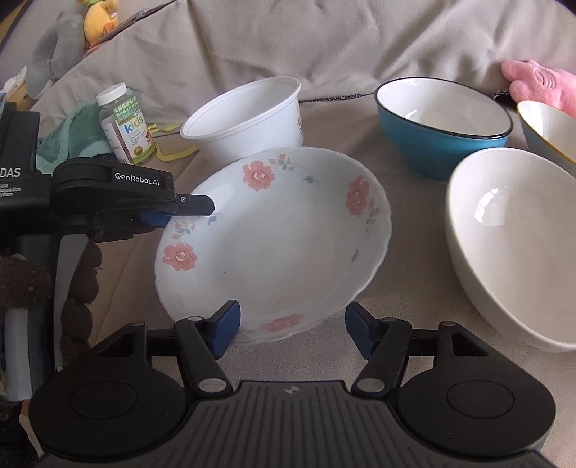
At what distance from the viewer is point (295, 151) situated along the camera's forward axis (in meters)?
0.249

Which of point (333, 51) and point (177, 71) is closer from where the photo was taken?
point (333, 51)

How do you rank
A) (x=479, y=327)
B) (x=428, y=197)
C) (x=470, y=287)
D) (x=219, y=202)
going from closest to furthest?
(x=470, y=287), (x=479, y=327), (x=428, y=197), (x=219, y=202)

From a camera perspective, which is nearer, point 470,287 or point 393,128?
point 470,287

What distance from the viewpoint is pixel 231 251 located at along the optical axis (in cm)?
23.3

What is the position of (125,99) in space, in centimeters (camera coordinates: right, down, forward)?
(-28.9, -24.5, 34.8)

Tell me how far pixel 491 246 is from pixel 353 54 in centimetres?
38.8

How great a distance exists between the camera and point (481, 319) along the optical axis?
153mm

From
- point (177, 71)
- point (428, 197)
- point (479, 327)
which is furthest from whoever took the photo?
point (177, 71)

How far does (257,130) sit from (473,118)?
0.756ft

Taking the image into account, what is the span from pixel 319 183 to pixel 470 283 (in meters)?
0.163

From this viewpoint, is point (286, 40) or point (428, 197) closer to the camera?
point (428, 197)

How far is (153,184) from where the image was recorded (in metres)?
0.157

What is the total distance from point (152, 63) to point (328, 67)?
37.1 cm

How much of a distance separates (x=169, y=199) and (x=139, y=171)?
0.105 feet

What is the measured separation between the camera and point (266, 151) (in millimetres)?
258

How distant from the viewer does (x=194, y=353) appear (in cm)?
6.9

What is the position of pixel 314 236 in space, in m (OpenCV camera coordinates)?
(0.017, -0.005, 0.225)

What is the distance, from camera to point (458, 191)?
0.510ft

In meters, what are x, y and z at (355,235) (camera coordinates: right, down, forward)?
(0.047, -0.006, 0.201)

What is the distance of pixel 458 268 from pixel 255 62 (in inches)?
18.75

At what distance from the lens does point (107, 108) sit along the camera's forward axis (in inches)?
13.38

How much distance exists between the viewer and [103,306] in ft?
0.858
